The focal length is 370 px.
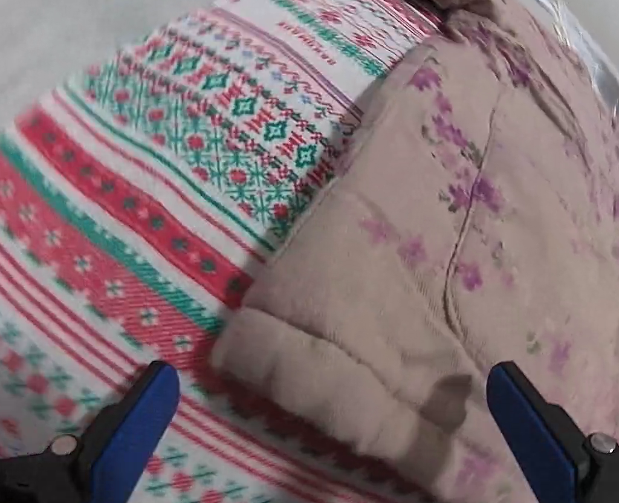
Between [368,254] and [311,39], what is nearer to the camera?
[368,254]

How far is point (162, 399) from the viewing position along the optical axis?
0.094 meters

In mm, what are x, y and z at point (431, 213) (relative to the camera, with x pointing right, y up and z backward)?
(46, 15, -136)

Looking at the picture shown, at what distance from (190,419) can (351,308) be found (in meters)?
0.060

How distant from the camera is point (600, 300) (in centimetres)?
19.1

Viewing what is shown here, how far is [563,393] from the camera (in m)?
0.135

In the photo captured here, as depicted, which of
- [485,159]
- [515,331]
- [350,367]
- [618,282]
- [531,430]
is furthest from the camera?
[618,282]

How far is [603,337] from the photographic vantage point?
0.583 ft

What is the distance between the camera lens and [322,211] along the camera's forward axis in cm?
11.6

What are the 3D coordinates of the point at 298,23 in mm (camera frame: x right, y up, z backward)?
(-9, 140, -198)

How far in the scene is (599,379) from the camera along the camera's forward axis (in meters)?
0.157

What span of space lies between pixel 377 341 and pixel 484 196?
0.313 ft

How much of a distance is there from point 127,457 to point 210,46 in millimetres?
178

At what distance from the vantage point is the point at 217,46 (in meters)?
0.164

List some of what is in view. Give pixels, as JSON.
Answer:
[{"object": "patterned blanket", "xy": [117, 196]}]

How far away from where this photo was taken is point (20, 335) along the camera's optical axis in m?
0.087

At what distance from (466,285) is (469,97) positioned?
11.9 centimetres

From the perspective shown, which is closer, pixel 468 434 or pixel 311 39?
pixel 468 434
